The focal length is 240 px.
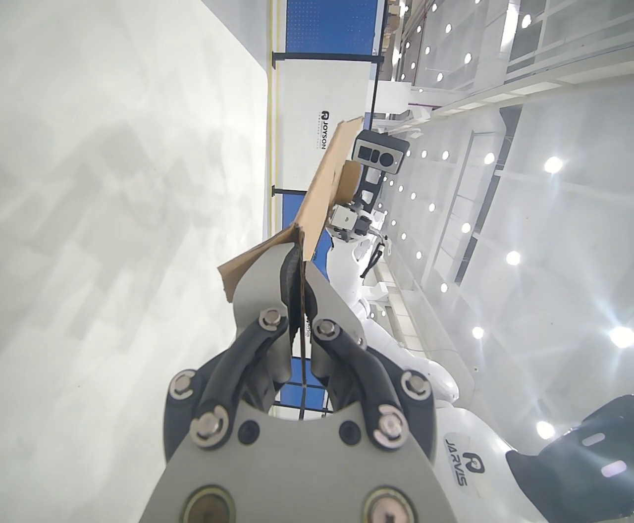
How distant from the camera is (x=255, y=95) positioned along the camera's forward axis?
500 millimetres

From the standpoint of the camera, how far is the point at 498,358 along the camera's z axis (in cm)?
360.9

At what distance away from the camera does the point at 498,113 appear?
388.5cm

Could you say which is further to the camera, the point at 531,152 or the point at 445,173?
the point at 445,173

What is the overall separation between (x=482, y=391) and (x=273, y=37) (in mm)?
5803

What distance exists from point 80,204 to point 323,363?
209 millimetres

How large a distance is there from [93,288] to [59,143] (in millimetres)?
110

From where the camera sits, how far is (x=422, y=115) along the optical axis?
497.2 cm

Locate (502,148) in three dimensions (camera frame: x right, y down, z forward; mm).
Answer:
(3458, -2025, 3883)

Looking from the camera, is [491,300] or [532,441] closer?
[532,441]

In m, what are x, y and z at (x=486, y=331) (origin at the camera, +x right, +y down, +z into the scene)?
(3.101, 1.110, 3.885)

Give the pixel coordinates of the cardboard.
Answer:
(325, 188)

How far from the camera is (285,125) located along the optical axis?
2752mm

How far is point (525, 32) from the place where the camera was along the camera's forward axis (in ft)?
9.945

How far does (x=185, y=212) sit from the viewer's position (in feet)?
1.020

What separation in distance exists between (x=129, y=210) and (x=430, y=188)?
22.090 feet

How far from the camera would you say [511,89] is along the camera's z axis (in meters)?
3.197

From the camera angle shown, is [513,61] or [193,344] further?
[513,61]
